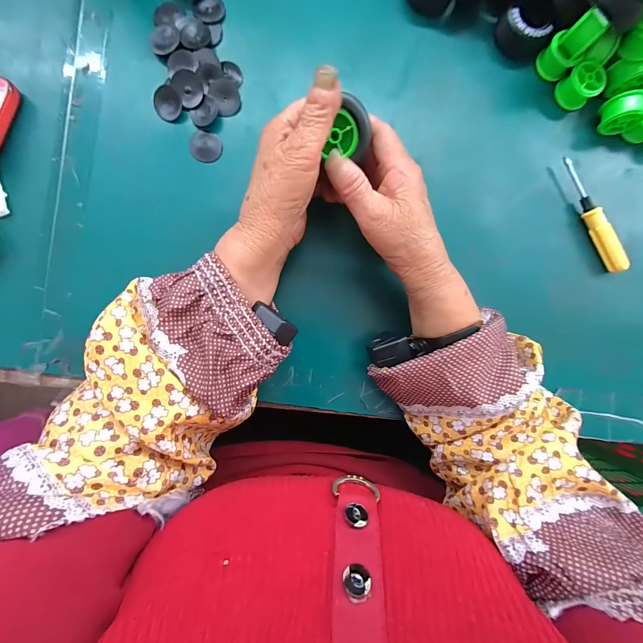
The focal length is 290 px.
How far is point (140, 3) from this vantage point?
26.1 cm

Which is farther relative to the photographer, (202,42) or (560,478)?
(202,42)

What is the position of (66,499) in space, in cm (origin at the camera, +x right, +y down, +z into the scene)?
(-13.3, 9.3, 15.2)

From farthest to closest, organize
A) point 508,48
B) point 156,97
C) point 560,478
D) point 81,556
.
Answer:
point 508,48 → point 156,97 → point 560,478 → point 81,556

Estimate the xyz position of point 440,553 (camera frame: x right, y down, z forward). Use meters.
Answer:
(0.067, 0.130, 0.163)

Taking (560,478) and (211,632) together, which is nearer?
(211,632)

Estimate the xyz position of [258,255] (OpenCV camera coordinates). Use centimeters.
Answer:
(-4.5, -4.7, 20.9)

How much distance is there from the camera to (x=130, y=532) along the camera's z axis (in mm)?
165

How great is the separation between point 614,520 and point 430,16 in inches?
17.91

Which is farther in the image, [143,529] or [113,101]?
[113,101]

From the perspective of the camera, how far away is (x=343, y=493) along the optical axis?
7.55 inches

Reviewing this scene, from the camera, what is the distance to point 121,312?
18.2cm

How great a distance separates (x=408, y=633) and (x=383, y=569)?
0.082ft

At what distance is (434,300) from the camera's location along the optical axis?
0.716 ft

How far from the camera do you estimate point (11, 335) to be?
0.25 meters

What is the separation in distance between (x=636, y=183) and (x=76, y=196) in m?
0.55

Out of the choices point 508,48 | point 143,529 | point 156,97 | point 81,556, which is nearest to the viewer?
point 81,556

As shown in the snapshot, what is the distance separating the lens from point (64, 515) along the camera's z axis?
14.7cm

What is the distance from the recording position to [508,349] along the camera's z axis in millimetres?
221

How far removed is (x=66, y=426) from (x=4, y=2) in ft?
1.23

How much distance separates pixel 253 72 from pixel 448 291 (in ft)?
0.88

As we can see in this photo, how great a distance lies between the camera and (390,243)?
0.21 meters

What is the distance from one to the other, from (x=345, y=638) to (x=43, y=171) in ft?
1.29
